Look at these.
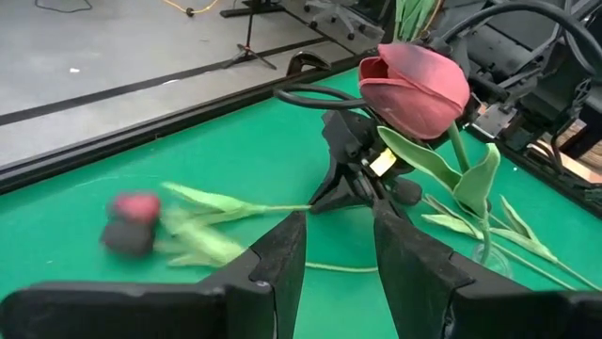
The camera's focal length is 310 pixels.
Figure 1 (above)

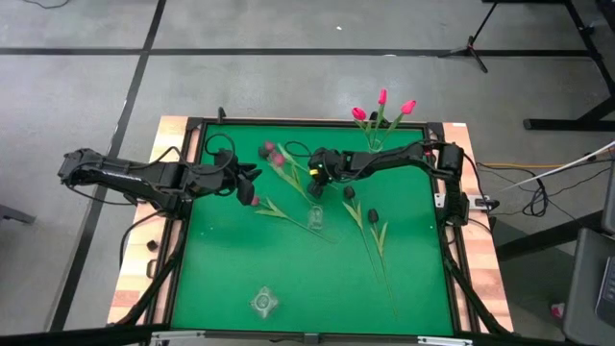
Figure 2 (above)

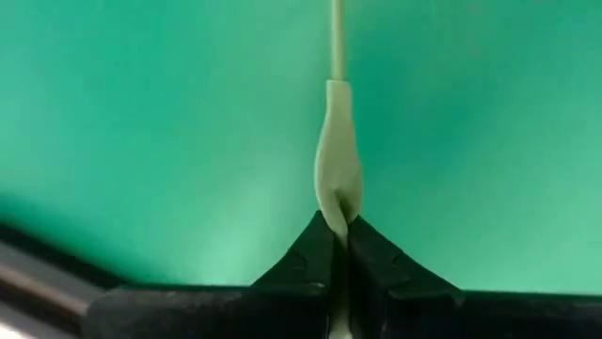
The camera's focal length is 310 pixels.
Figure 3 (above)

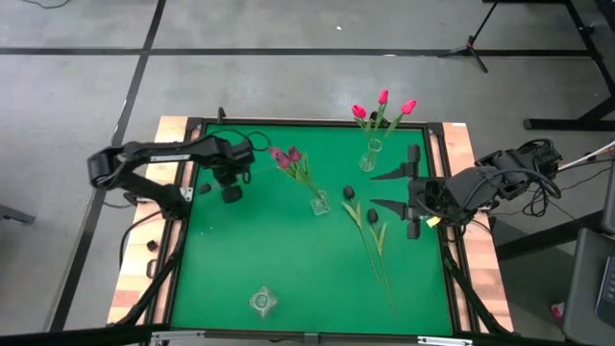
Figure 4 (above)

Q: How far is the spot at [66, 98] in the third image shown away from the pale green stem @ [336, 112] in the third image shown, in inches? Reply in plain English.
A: The spot at [66, 98] in the third image shown and the pale green stem @ [336, 112] in the third image shown sit about 6.2 inches from each other.
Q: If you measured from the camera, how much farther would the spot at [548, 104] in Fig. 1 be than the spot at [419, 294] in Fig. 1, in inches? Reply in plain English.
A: The depth of the spot at [548, 104] in Fig. 1 exceeds that of the spot at [419, 294] in Fig. 1 by 17.2 inches.
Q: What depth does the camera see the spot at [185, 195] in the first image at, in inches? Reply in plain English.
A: From where the picture was taken, the spot at [185, 195] in the first image is about 13.7 inches away.
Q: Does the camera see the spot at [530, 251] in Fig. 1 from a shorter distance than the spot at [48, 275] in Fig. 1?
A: No
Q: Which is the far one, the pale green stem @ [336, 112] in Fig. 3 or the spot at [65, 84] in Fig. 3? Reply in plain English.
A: In terms of distance to the camera, between the pale green stem @ [336, 112] in Fig. 3 and the spot at [65, 84] in Fig. 3 the larger belongs to the spot at [65, 84] in Fig. 3.
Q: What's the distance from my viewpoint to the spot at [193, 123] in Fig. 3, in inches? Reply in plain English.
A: Measured from the camera, the spot at [193, 123] in Fig. 3 is 6.2 inches away.
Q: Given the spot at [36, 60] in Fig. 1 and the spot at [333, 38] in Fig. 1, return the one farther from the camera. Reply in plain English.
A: In terms of distance to the camera, between the spot at [36, 60] in Fig. 1 and the spot at [333, 38] in Fig. 1 the larger belongs to the spot at [333, 38] in Fig. 1.
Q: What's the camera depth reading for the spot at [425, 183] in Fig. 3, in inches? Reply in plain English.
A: From the lens, the spot at [425, 183] in Fig. 3 is about 6.0 inches away.
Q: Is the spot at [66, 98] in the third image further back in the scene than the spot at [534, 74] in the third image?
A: Yes
